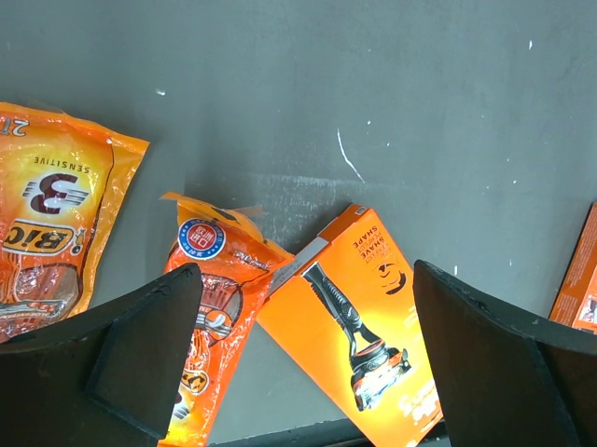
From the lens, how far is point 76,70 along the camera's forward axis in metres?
0.181

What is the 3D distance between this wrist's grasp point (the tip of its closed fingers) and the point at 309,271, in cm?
7.3

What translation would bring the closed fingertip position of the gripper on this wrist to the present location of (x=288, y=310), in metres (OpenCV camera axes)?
(-0.010, 0.033, 0.072)

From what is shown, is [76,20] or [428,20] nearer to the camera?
[76,20]

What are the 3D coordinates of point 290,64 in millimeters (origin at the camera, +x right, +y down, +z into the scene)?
(-8, -96, 219)

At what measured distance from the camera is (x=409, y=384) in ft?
0.891

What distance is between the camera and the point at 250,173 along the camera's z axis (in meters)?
0.222

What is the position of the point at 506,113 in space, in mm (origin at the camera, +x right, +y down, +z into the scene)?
(160, -88, 285)

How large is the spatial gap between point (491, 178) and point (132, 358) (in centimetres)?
28.8

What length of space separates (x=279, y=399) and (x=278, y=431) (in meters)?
0.028

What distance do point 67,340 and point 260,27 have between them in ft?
0.639

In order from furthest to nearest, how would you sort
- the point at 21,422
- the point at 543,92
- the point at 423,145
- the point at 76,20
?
the point at 543,92, the point at 423,145, the point at 76,20, the point at 21,422

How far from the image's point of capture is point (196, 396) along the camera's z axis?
8.08 inches

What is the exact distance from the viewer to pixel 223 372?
0.205 metres

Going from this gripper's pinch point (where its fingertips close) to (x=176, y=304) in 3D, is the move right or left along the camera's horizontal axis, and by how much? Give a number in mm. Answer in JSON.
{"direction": "left", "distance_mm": 43}

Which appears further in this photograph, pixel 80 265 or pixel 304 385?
pixel 304 385

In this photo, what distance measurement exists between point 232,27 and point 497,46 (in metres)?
0.199

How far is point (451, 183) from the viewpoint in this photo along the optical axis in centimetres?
27.9

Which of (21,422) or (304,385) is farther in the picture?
(304,385)

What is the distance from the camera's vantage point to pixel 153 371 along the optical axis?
0.103m

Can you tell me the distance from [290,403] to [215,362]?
0.089m

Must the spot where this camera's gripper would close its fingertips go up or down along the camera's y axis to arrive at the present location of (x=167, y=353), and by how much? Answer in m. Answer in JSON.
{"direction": "down", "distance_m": 0.022}

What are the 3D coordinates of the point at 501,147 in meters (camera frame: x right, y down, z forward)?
(0.159, -0.062, 0.290)

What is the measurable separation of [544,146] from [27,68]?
36.4 cm

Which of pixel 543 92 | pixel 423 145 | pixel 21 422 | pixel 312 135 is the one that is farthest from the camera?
pixel 543 92

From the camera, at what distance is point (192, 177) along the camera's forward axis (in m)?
0.210

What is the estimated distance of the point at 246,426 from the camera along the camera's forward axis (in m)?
0.254
